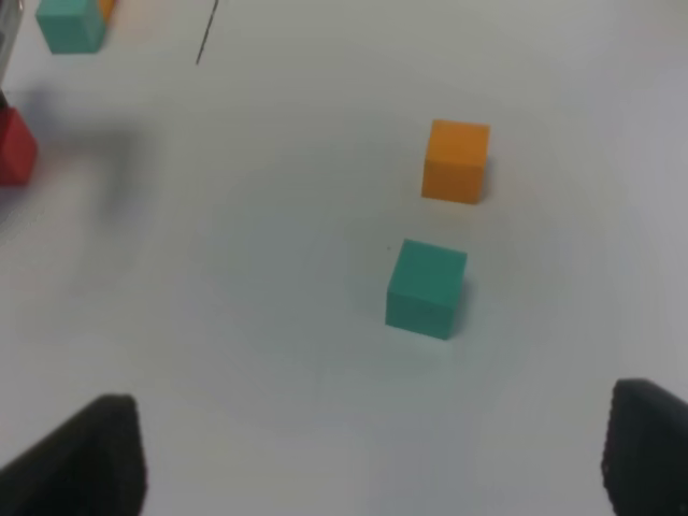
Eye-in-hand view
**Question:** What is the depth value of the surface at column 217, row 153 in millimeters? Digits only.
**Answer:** 507

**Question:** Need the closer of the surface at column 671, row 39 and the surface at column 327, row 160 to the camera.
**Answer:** surface at column 327, row 160

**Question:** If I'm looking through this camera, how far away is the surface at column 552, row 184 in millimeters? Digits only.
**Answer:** 475

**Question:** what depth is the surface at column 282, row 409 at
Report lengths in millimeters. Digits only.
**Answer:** 375

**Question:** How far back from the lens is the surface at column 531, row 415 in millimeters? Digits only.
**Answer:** 367

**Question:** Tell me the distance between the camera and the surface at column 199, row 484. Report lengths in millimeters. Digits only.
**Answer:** 350

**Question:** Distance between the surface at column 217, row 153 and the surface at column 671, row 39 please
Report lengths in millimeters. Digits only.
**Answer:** 409

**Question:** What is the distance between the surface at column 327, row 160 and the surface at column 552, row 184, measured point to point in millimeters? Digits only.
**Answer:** 168

